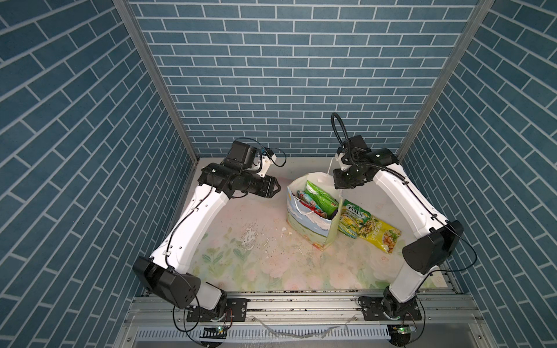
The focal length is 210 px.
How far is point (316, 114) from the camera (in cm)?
105.1
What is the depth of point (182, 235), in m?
0.426
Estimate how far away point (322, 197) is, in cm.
84.3
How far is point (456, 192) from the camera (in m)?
0.843
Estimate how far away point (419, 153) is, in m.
1.098
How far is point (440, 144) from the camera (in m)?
0.935
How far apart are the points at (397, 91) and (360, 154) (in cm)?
55.0
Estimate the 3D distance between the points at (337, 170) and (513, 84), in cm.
57.0
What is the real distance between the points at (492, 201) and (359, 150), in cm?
49.8
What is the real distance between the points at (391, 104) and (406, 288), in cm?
79.4
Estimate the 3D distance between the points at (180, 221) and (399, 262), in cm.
83.7
